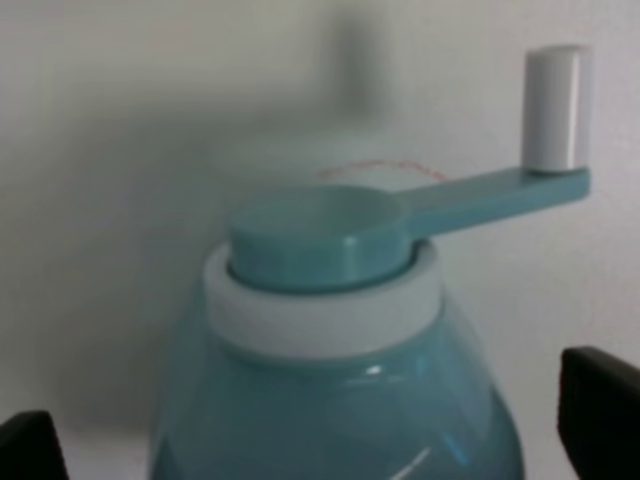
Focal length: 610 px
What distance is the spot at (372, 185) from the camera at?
About 150 mm.
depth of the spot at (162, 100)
136 mm from the camera.
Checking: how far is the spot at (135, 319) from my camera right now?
I'd estimate 154 mm.
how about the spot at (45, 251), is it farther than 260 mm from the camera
No
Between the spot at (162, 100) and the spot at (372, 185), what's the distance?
About 53 mm apart.
